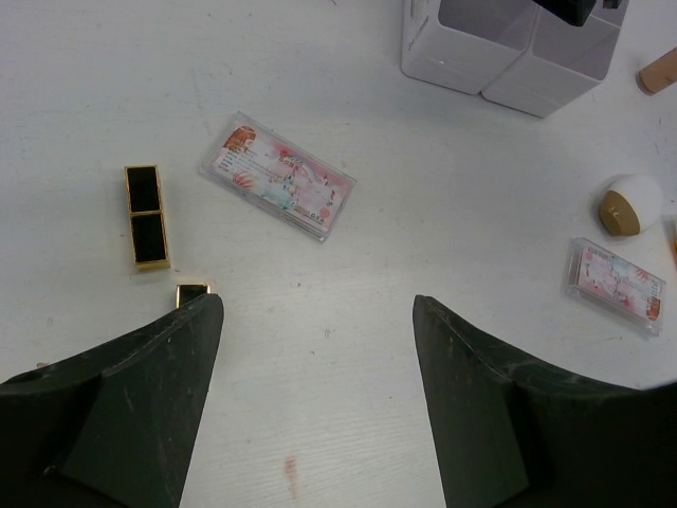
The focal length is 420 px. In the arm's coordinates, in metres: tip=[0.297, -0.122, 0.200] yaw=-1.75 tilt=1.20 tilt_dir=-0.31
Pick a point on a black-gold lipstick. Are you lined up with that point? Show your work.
Black-gold lipstick: pixel (146, 215)
Going straight down, the gripper lands at: (249, 347)
Offset right in the picture ≈ -0.082 m
Offset up in the picture ≈ 0.088 m
Picture right, in the arm's axes = (cos(yaw), sin(yaw)) = (cos(-1.75), sin(-1.75)) = (-0.178, -0.984)
Picture up, in the arm's axes = (-sin(yaw), cos(yaw)) = (0.984, -0.178)
Move = offset right · picture right + offset up · picture up = -0.082 · (-0.178, -0.984) + 0.088 · (0.984, -0.178) = (0.101, 0.065) m
Goal = tip + move = (0.297, -0.122) + (0.101, 0.065) = (0.398, -0.057) m
Length of the move = √(0.101² + 0.065²) = 0.120 m
Lined up (within 0.02 m)? 0.120 ≥ 0.02, so no
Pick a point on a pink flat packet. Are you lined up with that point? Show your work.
Pink flat packet: pixel (284, 189)
Going straight down, the gripper lands at: (249, 347)
Offset right in the picture ≈ 0.018 m
Offset up in the picture ≈ 0.124 m
Picture right, in the arm's axes = (cos(yaw), sin(yaw)) = (cos(-1.75), sin(-1.75)) = (-0.178, -0.984)
Picture up, in the arm's axes = (-sin(yaw), cos(yaw)) = (0.984, -0.178)
Move = offset right · picture right + offset up · picture up = 0.018 · (-0.178, -0.984) + 0.124 · (0.984, -0.178) = (0.119, -0.040) m
Goal = tip + move = (0.297, -0.122) + (0.119, -0.040) = (0.416, -0.162) m
Length of the move = √(0.119² + (-0.040)²) = 0.126 m
Lined up (within 0.02 m)? 0.126 ≥ 0.02, so no
